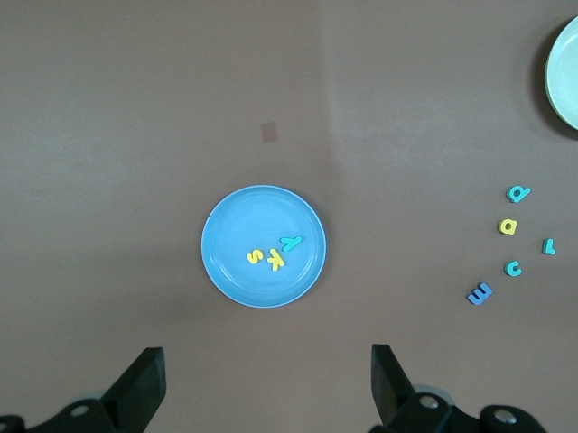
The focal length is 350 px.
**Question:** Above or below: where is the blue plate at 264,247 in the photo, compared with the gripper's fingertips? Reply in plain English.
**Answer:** In the photo, the blue plate at 264,247 is above the gripper's fingertips.

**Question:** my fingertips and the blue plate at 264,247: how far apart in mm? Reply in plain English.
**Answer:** 411mm from the fingertips.

